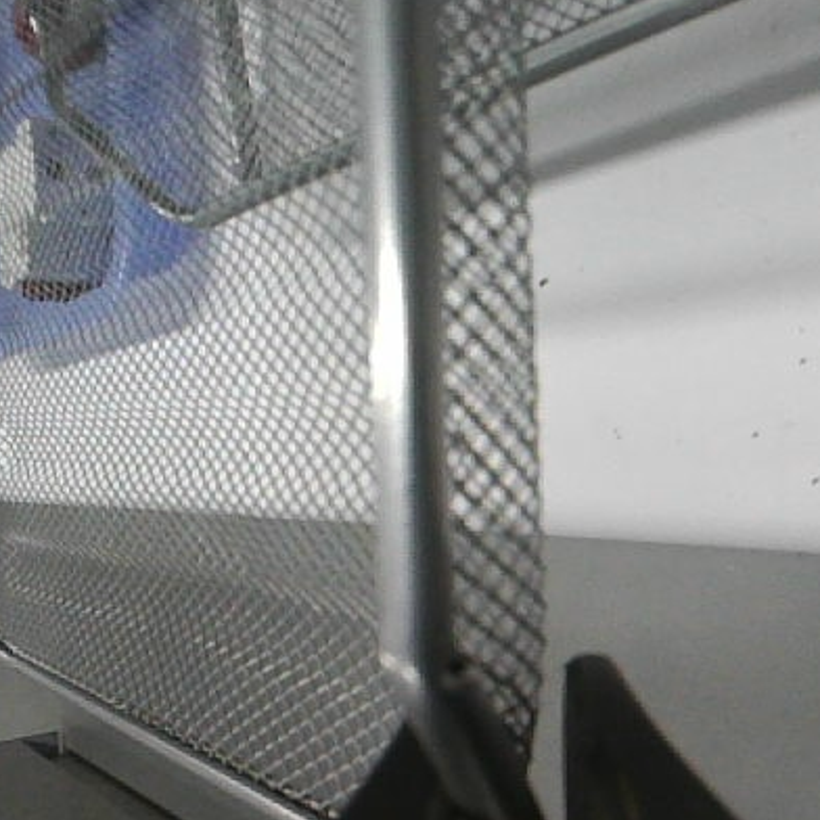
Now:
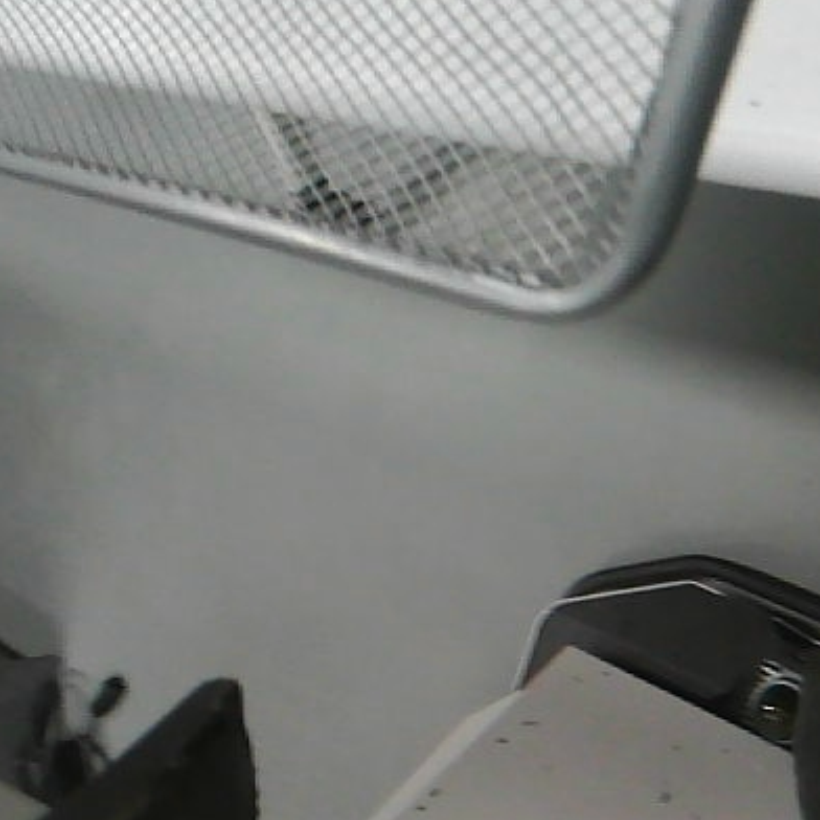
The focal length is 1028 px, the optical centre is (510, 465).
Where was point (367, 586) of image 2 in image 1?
out of view
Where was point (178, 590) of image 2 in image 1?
out of view
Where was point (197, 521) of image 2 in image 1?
hidden
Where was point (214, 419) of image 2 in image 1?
hidden
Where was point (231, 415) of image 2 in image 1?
hidden
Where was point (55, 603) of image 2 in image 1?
out of view
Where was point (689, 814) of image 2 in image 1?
out of view
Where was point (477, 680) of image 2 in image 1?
out of view
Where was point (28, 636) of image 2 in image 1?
out of view
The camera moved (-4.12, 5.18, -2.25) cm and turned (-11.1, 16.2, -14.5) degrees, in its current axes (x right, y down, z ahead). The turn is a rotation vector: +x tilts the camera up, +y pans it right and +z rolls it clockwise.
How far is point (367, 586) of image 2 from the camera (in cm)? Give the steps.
In image 1: out of view, so can't triangulate
Depth by eye ≈ 132.7 cm
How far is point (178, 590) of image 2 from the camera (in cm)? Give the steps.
In image 1: out of view, so can't triangulate
Depth by eye ≈ 153.6 cm
